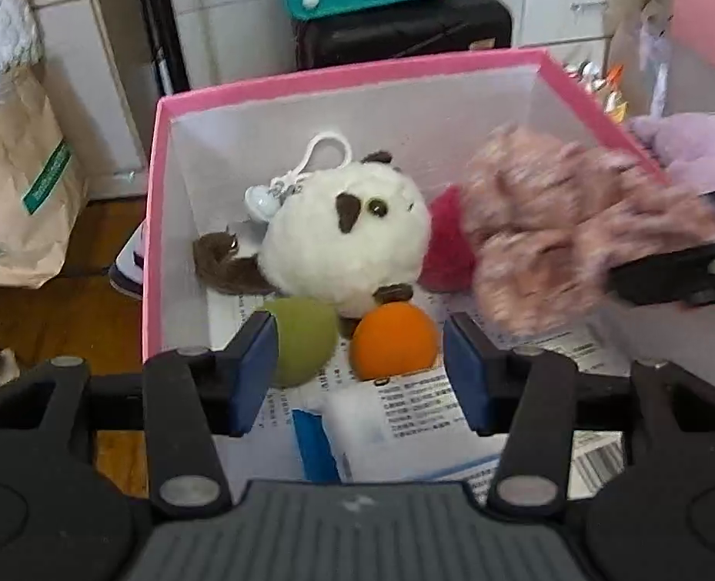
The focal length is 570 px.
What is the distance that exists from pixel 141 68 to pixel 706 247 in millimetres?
1298

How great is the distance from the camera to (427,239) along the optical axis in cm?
27.1

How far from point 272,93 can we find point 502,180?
126 millimetres

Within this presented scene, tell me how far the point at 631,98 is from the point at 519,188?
120.4cm

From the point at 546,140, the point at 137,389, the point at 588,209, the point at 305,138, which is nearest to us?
the point at 137,389

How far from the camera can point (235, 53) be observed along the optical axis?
1011 mm

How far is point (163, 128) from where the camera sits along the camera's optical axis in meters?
0.253

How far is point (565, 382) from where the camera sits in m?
0.095

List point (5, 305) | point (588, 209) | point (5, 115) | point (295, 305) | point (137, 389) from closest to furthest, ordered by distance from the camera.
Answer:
point (137, 389), point (588, 209), point (295, 305), point (5, 115), point (5, 305)

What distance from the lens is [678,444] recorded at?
0.069 metres

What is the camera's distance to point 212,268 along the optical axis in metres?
0.301

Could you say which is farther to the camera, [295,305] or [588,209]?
[295,305]

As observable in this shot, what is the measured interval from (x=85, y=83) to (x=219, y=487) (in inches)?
49.23

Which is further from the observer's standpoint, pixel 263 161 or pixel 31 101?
pixel 31 101

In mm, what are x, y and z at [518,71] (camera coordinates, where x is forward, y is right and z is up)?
(283, 87, 115)

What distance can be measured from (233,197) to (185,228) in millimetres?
39

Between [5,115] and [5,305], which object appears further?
[5,305]

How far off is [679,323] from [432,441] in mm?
113

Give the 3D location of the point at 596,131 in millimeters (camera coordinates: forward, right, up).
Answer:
(249, 114, 72)

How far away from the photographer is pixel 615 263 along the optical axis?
17.3 centimetres

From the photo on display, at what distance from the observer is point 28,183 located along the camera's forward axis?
0.899 meters

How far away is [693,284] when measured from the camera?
0.154m

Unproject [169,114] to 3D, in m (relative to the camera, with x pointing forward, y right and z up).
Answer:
(0.260, -0.092, 0.084)
